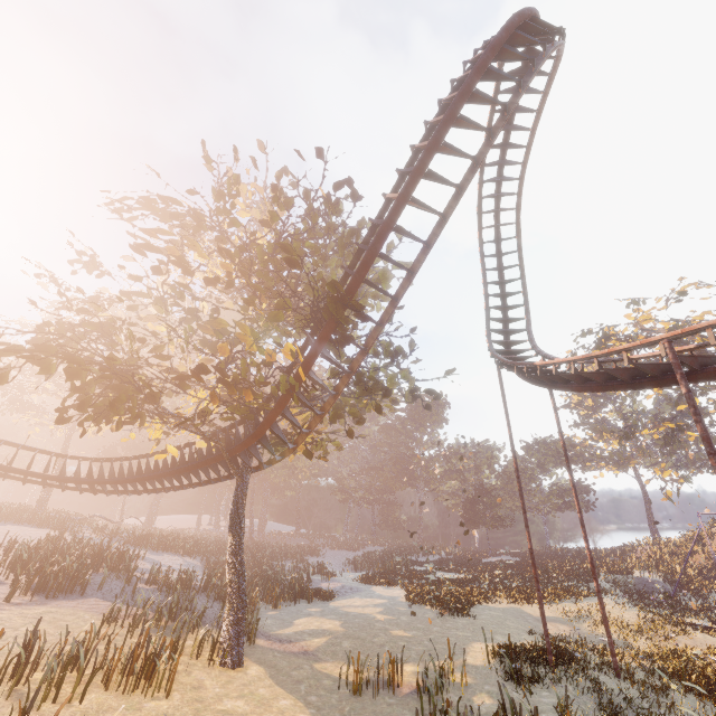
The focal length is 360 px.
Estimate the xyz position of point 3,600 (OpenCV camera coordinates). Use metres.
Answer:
(-12.77, 8.73, 12.91)

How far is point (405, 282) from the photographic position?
1095cm

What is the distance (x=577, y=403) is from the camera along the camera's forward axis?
68.1 meters

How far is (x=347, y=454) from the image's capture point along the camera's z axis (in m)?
71.2

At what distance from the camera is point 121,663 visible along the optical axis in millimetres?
9555

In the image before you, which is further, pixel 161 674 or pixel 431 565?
pixel 431 565

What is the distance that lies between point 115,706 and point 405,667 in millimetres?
9460

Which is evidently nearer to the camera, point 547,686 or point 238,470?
point 547,686

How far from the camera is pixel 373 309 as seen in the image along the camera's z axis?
61.3ft

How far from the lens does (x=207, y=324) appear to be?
10.0m

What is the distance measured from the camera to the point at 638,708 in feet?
34.0

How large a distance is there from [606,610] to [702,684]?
35.9ft

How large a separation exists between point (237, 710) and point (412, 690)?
5.55 meters

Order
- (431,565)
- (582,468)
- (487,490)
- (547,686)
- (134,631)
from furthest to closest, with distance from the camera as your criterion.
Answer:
(582,468), (487,490), (431,565), (134,631), (547,686)

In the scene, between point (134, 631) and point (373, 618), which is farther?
point (373, 618)

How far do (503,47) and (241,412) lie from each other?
1389cm

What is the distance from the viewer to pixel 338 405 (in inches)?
567

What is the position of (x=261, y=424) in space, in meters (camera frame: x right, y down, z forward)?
(-3.45, 2.37, 12.77)

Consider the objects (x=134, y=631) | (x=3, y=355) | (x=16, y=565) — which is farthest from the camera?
(x=16, y=565)

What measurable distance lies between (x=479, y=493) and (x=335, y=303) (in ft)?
163

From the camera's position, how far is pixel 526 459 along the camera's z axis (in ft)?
211

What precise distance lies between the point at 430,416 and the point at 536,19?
195ft

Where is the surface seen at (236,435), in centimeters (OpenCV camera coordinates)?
(-501, 321, 1477)
